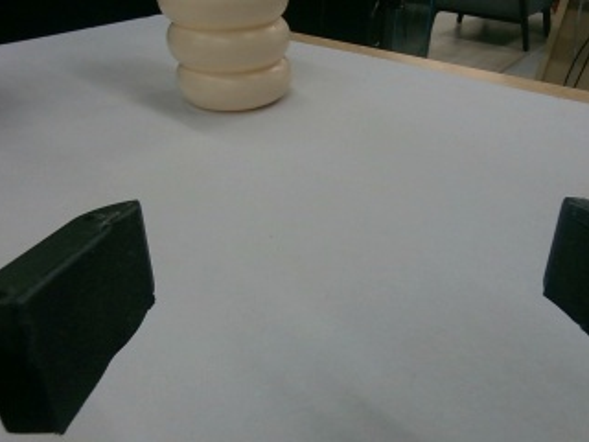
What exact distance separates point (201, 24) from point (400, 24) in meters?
1.553

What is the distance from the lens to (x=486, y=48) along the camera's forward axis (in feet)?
9.275

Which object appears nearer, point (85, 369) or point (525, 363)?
point (85, 369)

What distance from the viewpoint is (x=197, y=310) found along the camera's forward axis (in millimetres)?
179

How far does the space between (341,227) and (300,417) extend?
4.17 inches

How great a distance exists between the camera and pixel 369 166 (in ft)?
0.880

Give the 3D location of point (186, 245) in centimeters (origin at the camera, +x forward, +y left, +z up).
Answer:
(21.3, 5.6, -1.3)

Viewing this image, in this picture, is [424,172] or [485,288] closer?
[485,288]

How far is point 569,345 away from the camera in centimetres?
15.3

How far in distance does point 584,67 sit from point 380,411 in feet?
4.963

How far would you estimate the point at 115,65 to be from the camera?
0.457m

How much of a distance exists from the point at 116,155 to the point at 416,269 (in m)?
0.223

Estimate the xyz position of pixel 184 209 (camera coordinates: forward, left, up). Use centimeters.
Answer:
(23.9, 6.4, 0.7)

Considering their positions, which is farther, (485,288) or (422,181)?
(422,181)

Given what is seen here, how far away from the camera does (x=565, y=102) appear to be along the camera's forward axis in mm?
344

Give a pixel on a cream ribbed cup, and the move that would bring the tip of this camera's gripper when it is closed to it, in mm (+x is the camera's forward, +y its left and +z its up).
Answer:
[229, 59], offset (201, 66, 131)

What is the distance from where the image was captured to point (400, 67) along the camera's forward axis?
1.414ft

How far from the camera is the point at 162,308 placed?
7.13 inches
